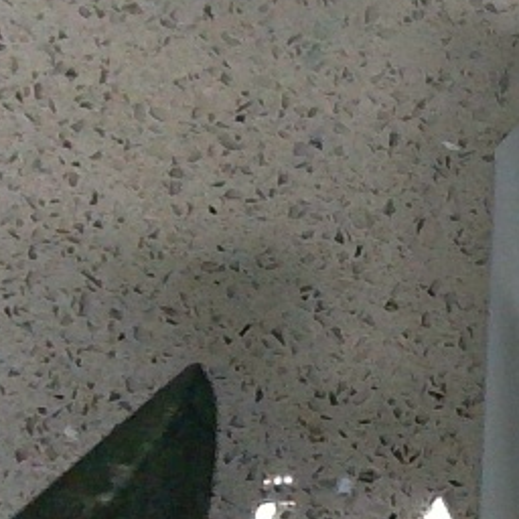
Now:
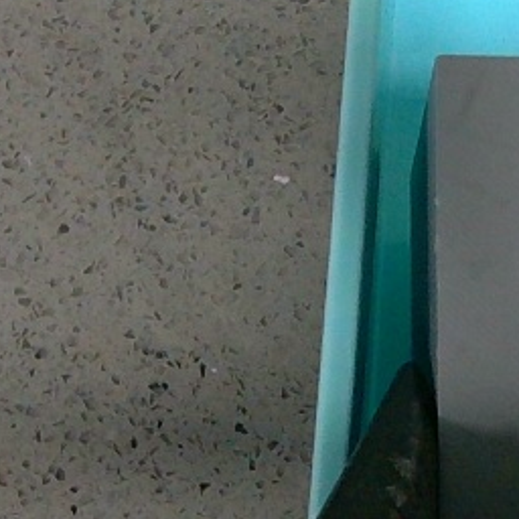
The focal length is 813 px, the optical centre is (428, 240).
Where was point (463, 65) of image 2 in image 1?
moved
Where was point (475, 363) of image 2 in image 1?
moved
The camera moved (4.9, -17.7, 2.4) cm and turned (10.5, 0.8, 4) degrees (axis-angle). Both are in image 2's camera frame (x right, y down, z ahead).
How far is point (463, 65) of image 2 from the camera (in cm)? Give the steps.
In image 1: it moved, so can't triangulate
Depth: about 9.6 cm
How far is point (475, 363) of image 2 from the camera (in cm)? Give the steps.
In image 1: it moved, so can't triangulate
Depth: about 9.0 cm
